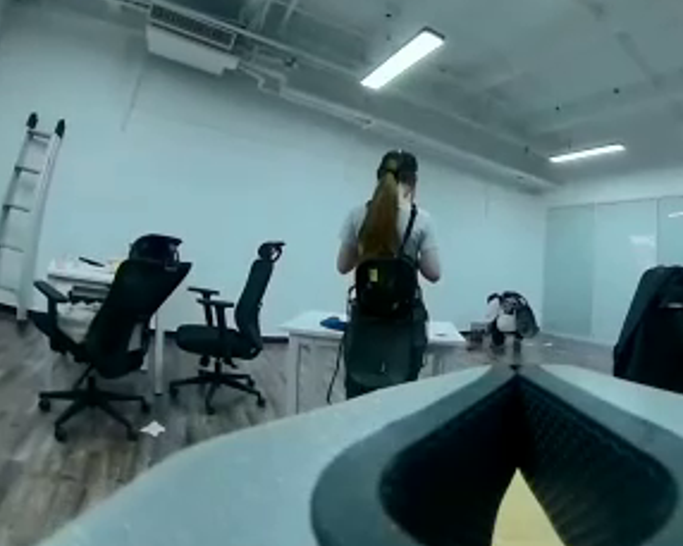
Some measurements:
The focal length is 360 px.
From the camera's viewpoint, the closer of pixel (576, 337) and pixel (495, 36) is pixel (495, 36).
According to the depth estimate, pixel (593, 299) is 4.59 metres from the camera.
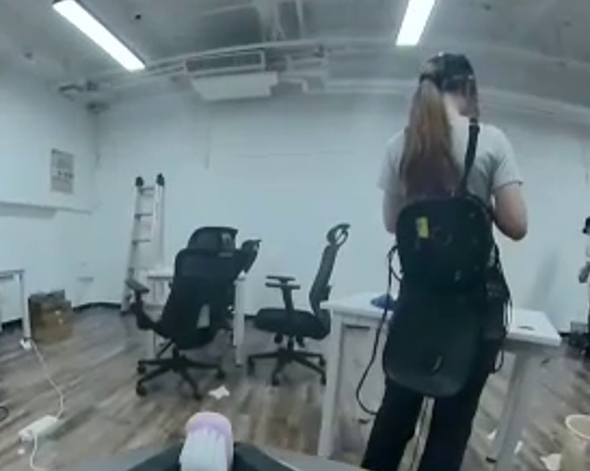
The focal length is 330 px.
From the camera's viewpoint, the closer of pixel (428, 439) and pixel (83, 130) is pixel (428, 439).
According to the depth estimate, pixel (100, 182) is 4.19 metres from the camera.
